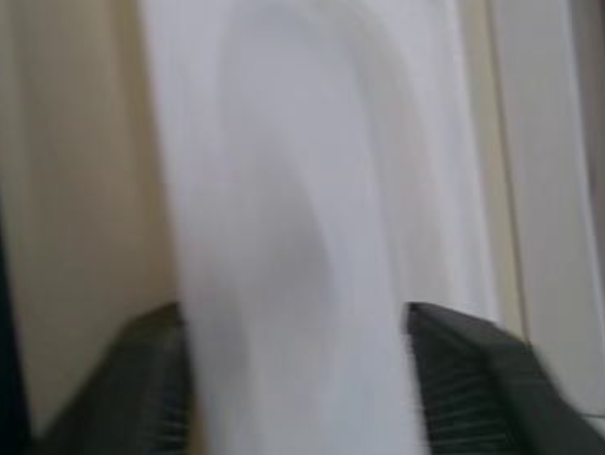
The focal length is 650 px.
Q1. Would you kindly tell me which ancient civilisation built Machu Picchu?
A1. Machu Picchu was built by the Inca civilisation.

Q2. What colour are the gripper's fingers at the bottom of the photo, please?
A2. The gripper's fingers are black.

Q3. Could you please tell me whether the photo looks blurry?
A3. Yes, it looks blurry.

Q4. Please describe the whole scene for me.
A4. A long, smooth white object with a rounded, recessed shape fills the middle of this close-up view. Dark, ridged gripper fingers sit on either side of it near the bottom. There are beige surfaces to the left and a pale panel to the right.

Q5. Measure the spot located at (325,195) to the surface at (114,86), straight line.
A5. 0.055 m

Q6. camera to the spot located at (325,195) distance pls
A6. 0.142 m

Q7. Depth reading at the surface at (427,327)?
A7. 0.092 m

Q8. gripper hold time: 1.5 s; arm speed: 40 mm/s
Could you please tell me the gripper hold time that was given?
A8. The gripper hold time is 1.5 s.

